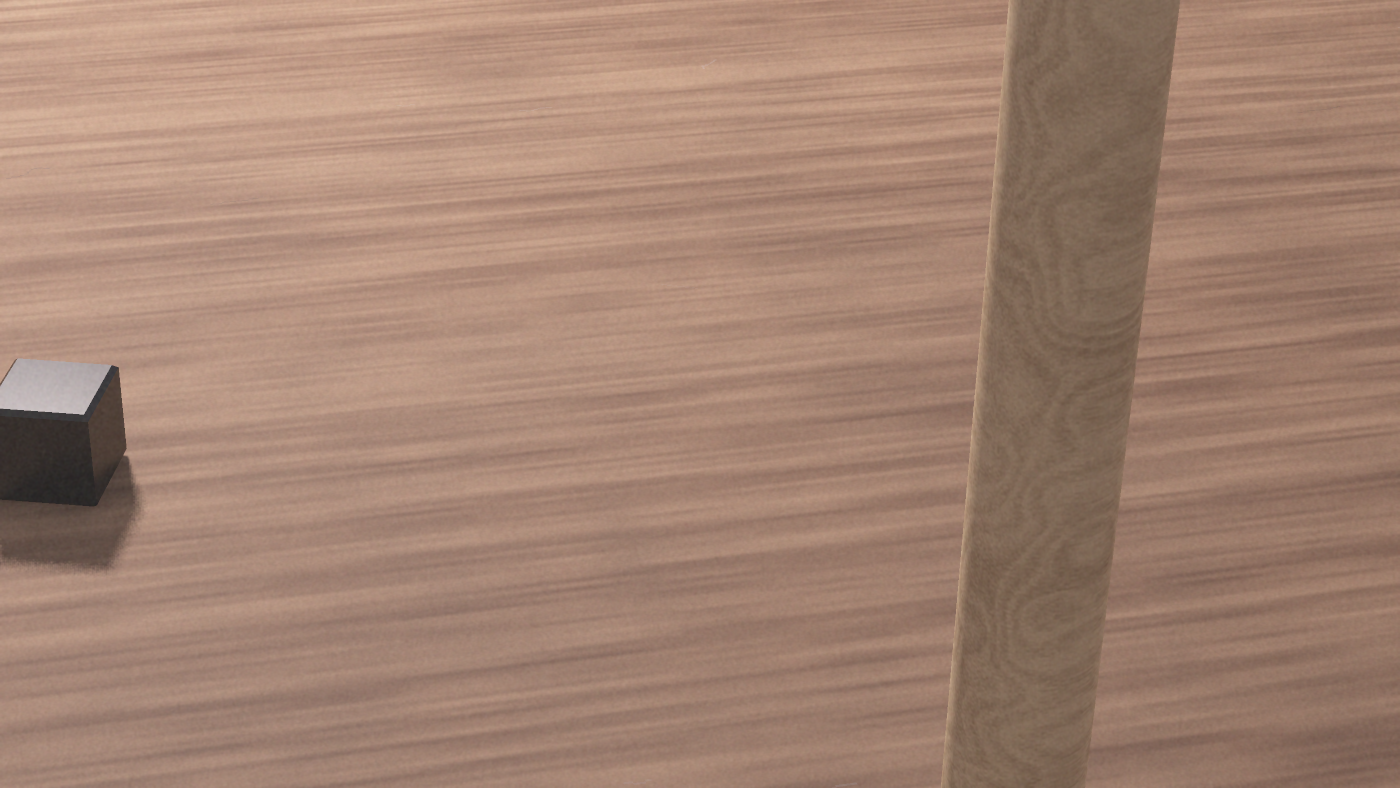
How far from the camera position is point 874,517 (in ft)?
2.306

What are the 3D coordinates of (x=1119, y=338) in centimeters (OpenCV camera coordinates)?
(6.1, -0.8, 39.8)

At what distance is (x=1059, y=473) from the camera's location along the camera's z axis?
0.407 metres

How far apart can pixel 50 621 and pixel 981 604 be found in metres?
0.306

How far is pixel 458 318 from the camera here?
2.582 ft

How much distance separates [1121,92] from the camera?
376 millimetres

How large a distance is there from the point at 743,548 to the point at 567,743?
90 millimetres

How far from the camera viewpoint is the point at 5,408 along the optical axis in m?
0.686

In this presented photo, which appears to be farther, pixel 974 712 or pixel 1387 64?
pixel 1387 64

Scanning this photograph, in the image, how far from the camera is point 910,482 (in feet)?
2.354

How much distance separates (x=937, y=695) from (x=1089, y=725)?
20.1 centimetres

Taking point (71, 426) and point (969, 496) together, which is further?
point (71, 426)

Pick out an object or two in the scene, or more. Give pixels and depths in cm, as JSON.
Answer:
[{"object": "cube", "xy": [59, 431], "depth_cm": 68.7}]

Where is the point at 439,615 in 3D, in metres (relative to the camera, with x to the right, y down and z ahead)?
(-0.063, 0.053, 0.662)

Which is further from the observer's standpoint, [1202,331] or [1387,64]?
[1387,64]

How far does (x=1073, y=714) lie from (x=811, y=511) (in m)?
0.275

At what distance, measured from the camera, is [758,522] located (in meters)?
0.700

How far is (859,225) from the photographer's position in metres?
0.843
